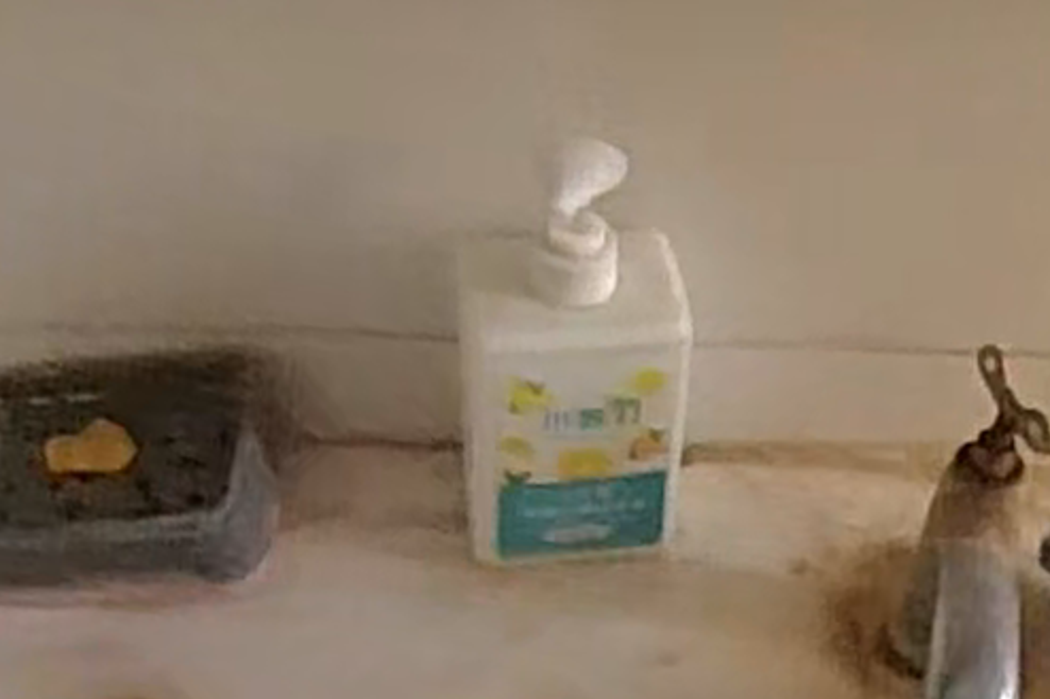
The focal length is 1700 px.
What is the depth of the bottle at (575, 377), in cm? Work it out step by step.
Edge pixels: (575, 137), (588, 556)
True size ≈ 15.4 cm
Apparent size = √((588 - 575)² + (556 - 137)²) = 419 px
Depth = focal length · true size / apparent size = 1700 · 15.4 / 419 = 62.5 cm
